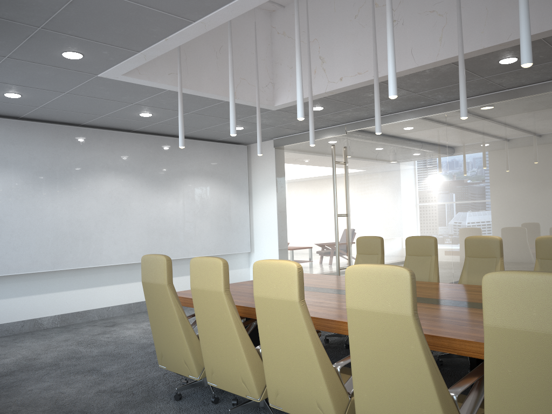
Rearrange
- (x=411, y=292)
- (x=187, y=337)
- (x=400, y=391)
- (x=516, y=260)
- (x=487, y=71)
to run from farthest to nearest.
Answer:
(x=516, y=260), (x=487, y=71), (x=187, y=337), (x=400, y=391), (x=411, y=292)

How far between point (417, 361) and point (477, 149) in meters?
5.73

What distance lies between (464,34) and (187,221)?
252 inches

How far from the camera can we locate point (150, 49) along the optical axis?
16.3 feet

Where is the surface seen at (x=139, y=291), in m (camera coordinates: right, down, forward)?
(-2.65, 1.64, 9.30)

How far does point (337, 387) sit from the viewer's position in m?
3.19

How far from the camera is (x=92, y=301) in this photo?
863 centimetres

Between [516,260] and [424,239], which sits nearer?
[424,239]

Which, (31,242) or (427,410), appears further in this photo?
(31,242)

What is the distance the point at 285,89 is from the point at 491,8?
3126 mm

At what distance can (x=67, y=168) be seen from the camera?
26.9 ft

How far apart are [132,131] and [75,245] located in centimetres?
242

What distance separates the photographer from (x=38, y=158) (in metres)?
7.88

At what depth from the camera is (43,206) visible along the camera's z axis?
791 centimetres

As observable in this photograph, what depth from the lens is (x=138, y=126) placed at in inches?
347

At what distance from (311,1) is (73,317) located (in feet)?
21.5

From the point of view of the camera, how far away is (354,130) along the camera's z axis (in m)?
9.12

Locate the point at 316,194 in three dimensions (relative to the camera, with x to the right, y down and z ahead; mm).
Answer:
(825, -249, 9821)

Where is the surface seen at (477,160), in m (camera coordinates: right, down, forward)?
(3.15, -0.73, 7.49)

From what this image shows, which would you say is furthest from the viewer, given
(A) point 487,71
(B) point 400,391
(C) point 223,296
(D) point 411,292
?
(A) point 487,71

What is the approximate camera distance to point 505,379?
2.25 m

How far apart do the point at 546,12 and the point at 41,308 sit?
8.24 meters
